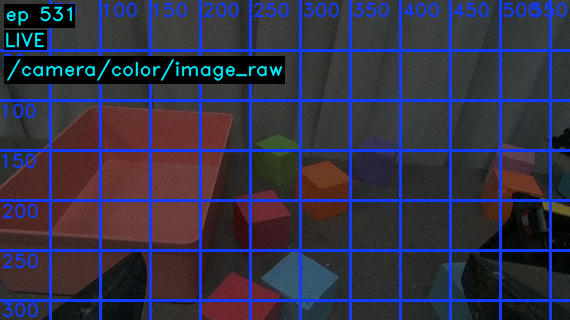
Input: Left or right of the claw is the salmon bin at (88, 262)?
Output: Left
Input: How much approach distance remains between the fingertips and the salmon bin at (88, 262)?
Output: 22.4 cm
